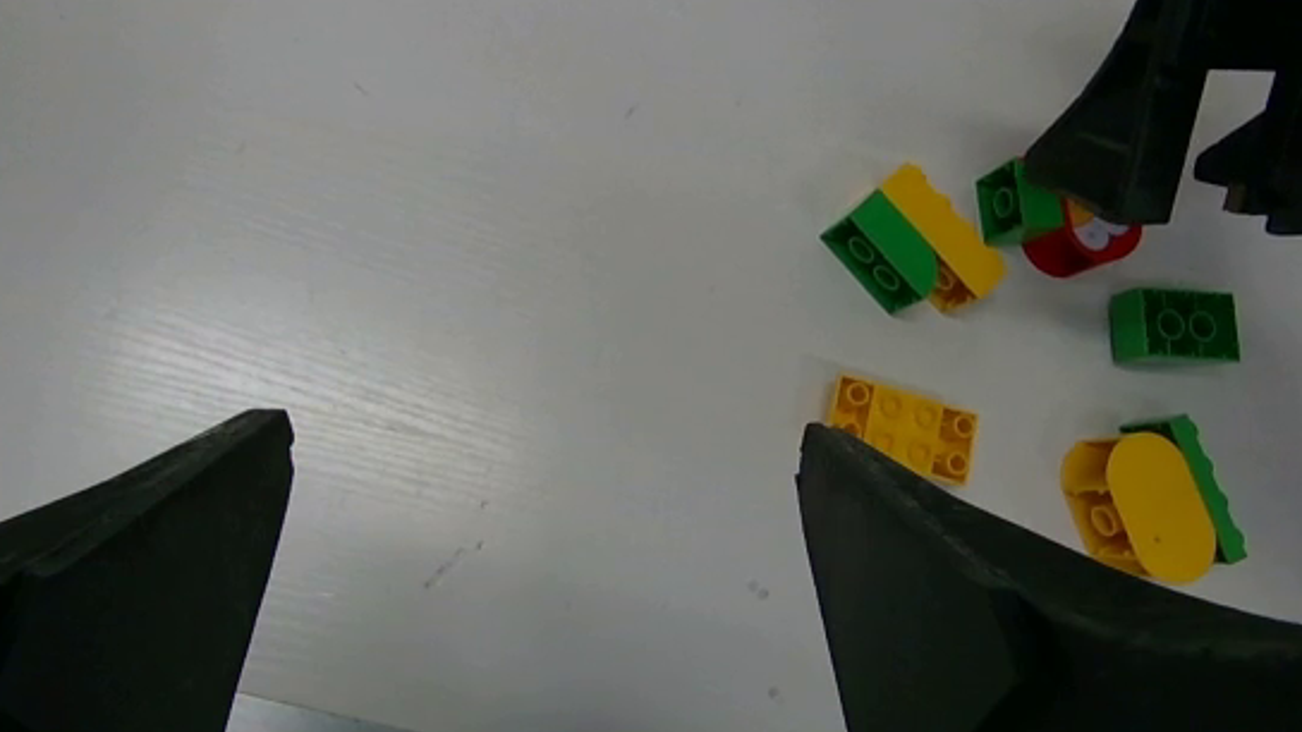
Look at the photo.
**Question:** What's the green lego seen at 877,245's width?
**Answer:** 4.6 centimetres.

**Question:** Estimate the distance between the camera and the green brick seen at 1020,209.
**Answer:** 40.6 centimetres.

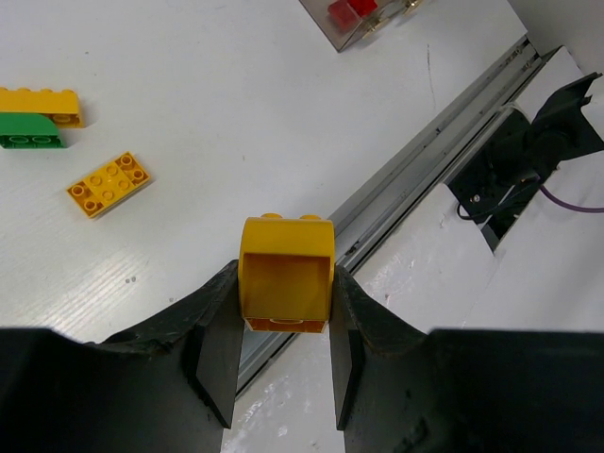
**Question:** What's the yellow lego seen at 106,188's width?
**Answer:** 3.3 centimetres.

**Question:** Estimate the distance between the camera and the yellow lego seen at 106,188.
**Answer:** 32.4 centimetres.

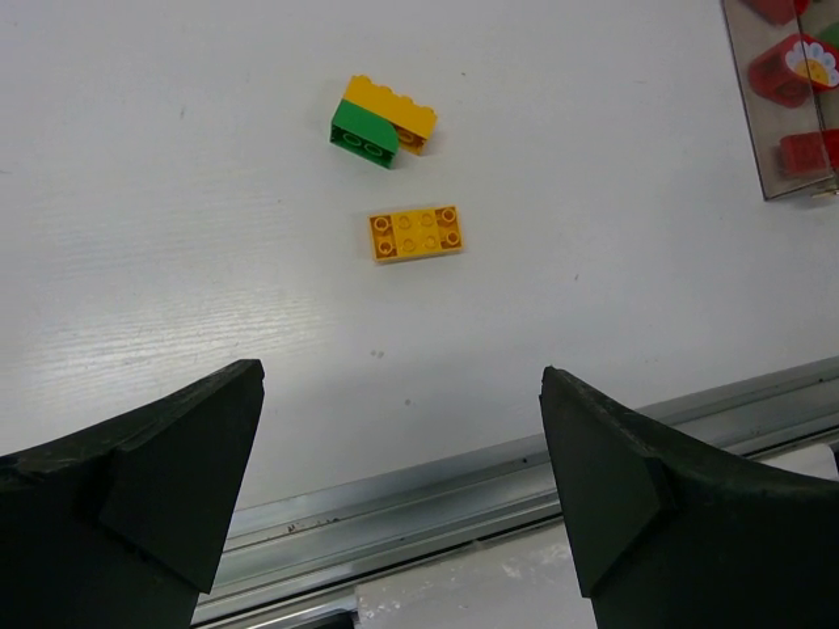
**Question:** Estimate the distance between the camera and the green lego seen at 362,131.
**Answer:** 34.1 centimetres.

